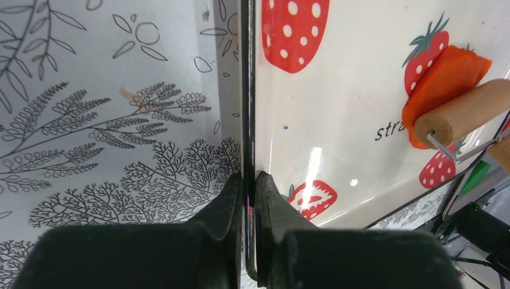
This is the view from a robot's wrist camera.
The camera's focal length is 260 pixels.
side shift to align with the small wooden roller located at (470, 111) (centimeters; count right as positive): 16.4
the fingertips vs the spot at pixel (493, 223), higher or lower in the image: higher
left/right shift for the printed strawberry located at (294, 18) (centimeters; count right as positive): 2.0
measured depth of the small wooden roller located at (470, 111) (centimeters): 19.3
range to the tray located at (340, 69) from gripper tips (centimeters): 8.1
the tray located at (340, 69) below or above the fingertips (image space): above
